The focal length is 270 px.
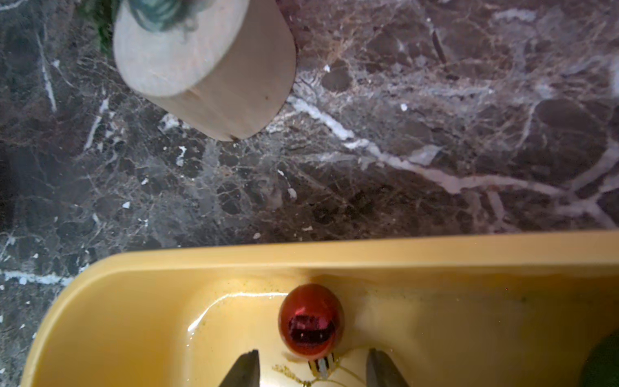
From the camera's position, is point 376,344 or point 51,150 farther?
point 51,150

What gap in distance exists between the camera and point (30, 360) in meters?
0.089

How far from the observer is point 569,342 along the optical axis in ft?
0.303

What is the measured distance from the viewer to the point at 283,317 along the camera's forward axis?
0.349 ft

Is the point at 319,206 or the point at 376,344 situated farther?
the point at 319,206

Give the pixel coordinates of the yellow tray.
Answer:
(303,253)

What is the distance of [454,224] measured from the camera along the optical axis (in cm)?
11.7

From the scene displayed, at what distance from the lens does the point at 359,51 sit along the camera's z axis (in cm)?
14.7

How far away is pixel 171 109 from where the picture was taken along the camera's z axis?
12.8cm

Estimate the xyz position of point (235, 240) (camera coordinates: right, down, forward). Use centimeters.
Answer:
(-4.1, 2.5, 14.9)

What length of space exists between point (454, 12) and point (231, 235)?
15.2cm

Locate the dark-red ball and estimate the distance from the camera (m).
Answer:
(311,320), 0.103 m

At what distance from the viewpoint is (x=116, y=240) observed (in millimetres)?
177

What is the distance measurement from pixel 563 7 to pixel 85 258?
29.0cm

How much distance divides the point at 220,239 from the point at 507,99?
0.496 feet

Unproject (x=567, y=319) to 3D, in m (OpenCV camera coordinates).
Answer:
(0.092, 0.042, 0.095)

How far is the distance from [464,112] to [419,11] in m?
0.054

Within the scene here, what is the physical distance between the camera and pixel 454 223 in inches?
4.60

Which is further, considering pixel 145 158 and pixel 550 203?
pixel 145 158
